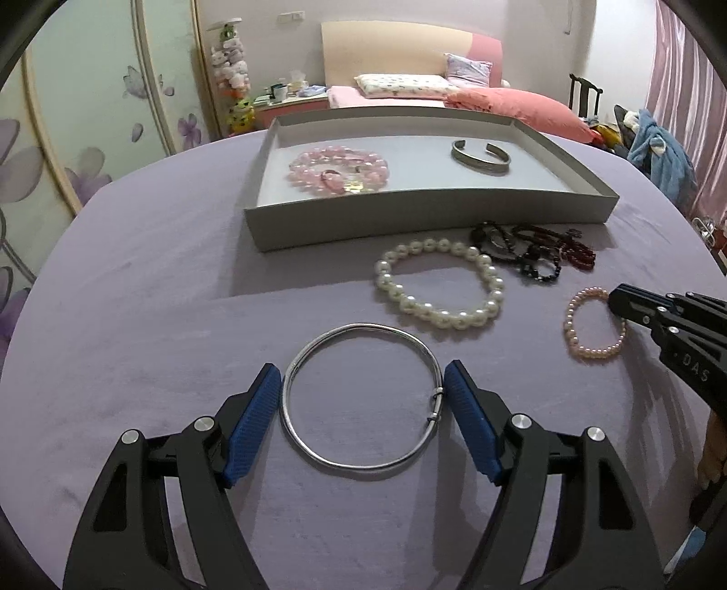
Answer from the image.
The metal cuff at (x=481, y=159) sits 25.7 cm from the camera.
The grey tray at (x=431, y=213) sits 16.5 cm from the camera.
Point (x=464, y=502) sits 8.4 cm from the camera.
Point (x=582, y=352) sits 12.0 cm from the camera.
Point (x=154, y=399) sits 10.9 cm from the camera.
Point (x=418, y=72) sits 158.9 cm from the camera.
